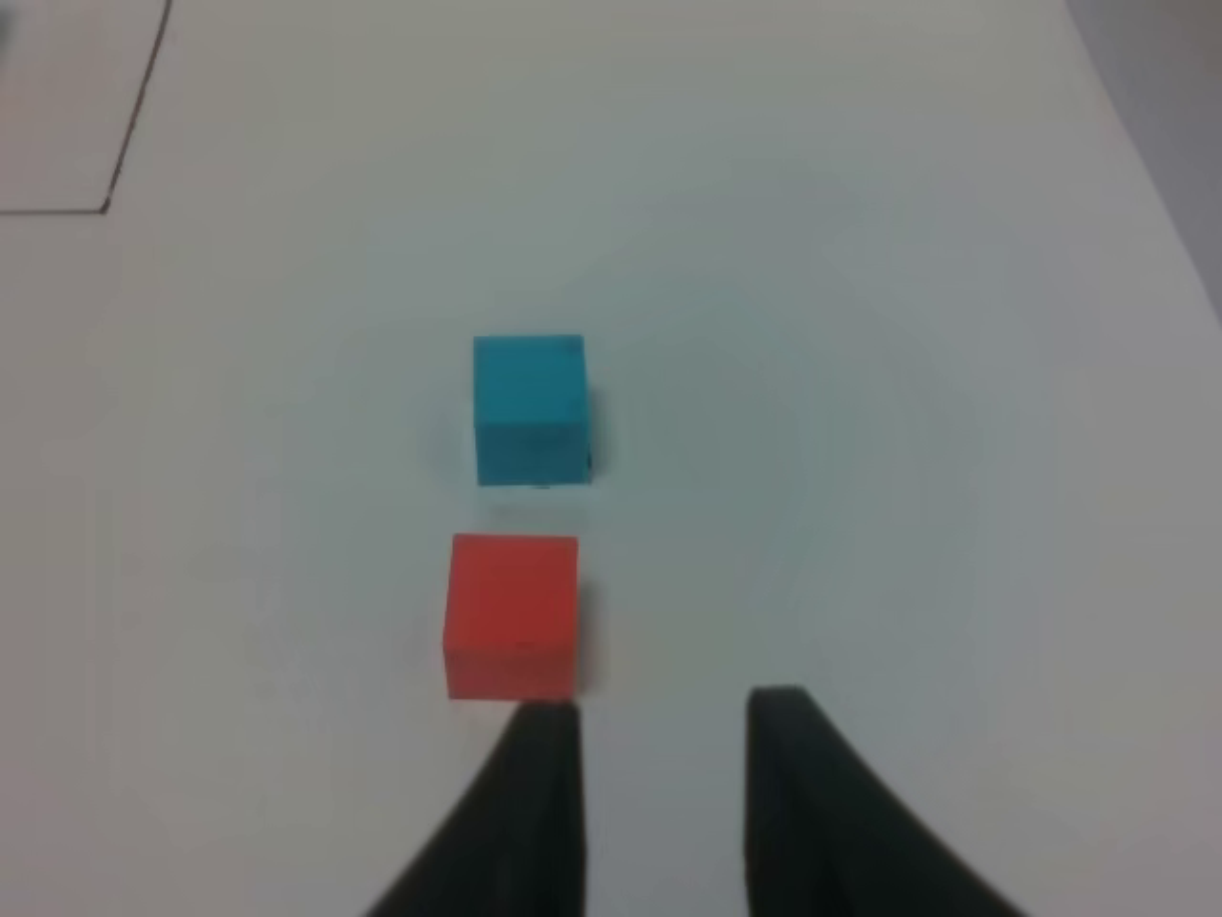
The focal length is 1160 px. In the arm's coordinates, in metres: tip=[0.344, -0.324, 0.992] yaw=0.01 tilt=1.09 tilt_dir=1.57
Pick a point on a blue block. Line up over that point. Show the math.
Blue block: pixel (531, 396)
Going straight down, the gripper lands: below the picture
Error right in the picture ~ -0.018 m
Error up in the picture ~ 0.225 m
Picture right, in the arm's axes = (cos(yaw), sin(yaw)) = (cos(0.01), sin(0.01)) = (1.000, 0.010)
Picture up, in the arm's axes = (-sin(yaw), cos(yaw)) = (-0.010, 1.000)
Move = error right * picture right + error up * picture up = -0.018 * (1.000, 0.010) + 0.225 * (-0.010, 1.000) = (-0.020, 0.225) m
Goal = tip + move = (0.344, -0.324) + (-0.020, 0.225) = (0.324, -0.099) m
Distance to move = sqrt((-0.020)**2 + 0.225**2) = 0.226 m
Already lined up (within 0.02 m)? 0.226 >= 0.02, so no
